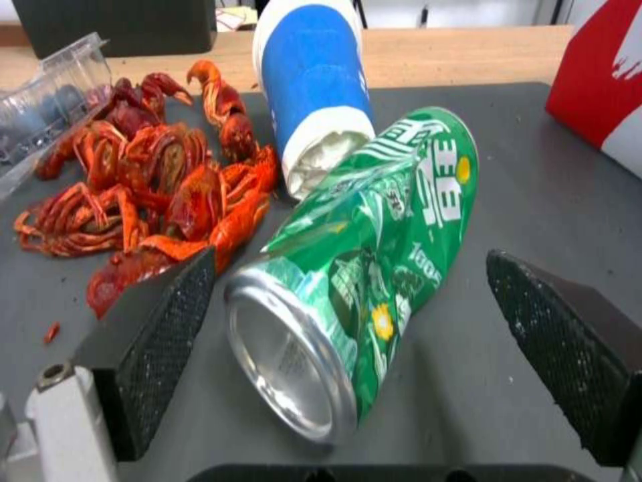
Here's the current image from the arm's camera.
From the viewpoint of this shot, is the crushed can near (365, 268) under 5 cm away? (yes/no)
no

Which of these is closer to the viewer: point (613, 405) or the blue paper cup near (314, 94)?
point (613, 405)

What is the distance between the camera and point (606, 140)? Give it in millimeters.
Depth: 258 mm.

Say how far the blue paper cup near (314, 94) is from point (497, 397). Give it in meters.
It comes to 0.159 m.

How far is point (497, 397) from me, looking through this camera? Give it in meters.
Roughly 0.134 m.

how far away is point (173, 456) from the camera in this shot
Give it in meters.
The depth is 0.122 m.

